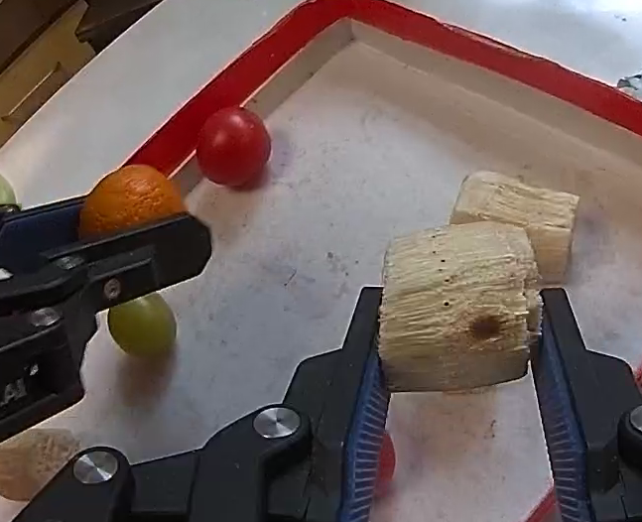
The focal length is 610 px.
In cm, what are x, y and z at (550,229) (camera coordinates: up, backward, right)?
(0.8, -16.8, 6.6)

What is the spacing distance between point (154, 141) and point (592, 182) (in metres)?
0.179

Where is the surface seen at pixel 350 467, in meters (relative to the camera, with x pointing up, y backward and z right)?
(-0.029, -0.081, 0.003)

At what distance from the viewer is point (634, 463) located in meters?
0.072

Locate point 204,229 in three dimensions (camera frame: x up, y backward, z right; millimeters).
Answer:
(8, -177, -34)

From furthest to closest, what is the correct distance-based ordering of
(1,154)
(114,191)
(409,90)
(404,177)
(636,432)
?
(1,154) > (409,90) > (404,177) > (114,191) > (636,432)

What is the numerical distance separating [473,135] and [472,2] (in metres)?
0.091

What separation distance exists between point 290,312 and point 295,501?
0.475 feet

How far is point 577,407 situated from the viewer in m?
0.082

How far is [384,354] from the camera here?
0.358 feet

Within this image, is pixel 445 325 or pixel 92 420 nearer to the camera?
pixel 445 325

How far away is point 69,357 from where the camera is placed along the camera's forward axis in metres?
0.113

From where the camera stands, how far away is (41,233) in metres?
0.176

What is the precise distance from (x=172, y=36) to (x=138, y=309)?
0.182 m

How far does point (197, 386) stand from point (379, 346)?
12.9 centimetres

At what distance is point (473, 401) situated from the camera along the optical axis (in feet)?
0.585

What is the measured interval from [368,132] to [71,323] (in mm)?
162

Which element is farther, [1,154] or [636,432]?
[1,154]

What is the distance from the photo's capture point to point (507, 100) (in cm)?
22.2

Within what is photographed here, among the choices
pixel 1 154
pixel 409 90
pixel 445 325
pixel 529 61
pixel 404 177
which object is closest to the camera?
pixel 445 325

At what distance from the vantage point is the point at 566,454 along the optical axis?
0.267ft

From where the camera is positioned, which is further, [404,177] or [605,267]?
[404,177]

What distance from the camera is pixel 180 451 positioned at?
211 mm
